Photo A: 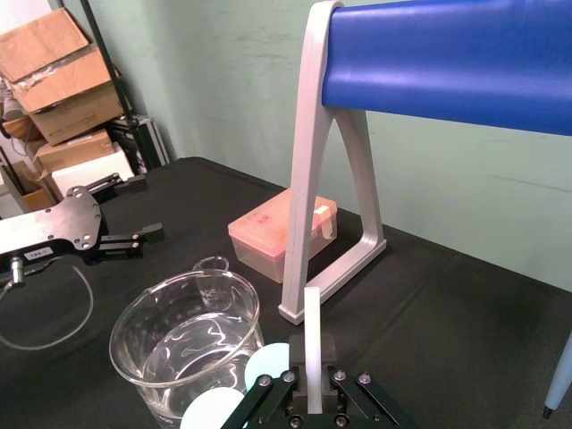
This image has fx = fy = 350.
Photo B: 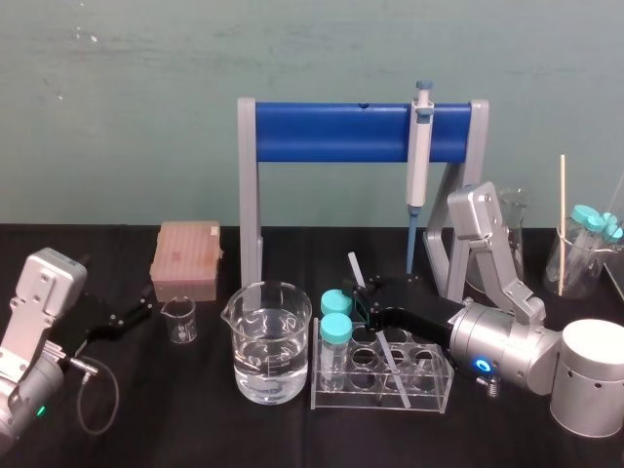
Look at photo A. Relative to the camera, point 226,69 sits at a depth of 103.9 centimeters.
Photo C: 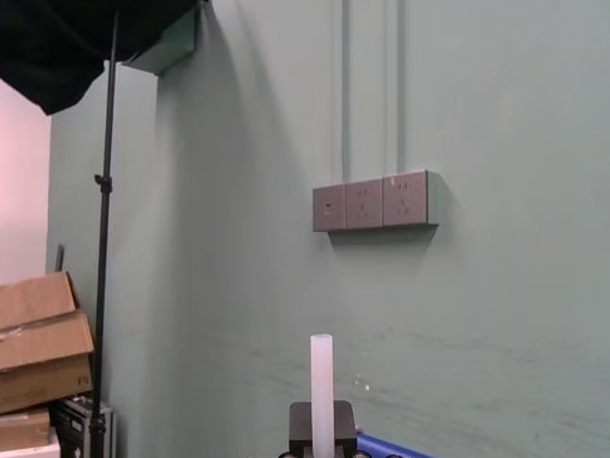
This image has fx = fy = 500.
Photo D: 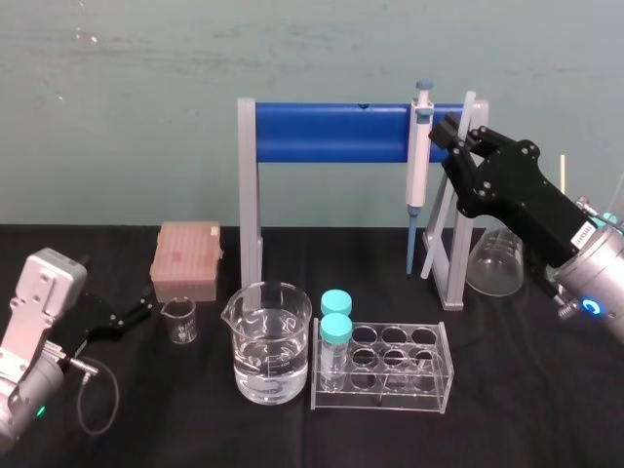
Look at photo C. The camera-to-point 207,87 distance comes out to 137.0 centimeters.
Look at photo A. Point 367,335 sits 33.5 centimeters from the camera.
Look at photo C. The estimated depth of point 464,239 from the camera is 78.0 centimeters.
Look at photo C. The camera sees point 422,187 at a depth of 79.3 centimeters.
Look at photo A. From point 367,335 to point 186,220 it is 34.5 centimeters.
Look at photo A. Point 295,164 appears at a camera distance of 30.4 centimeters.
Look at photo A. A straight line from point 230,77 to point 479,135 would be 73.1 centimeters long.
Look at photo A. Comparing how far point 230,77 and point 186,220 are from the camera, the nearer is point 186,220.
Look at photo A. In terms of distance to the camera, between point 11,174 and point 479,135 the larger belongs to point 11,174.
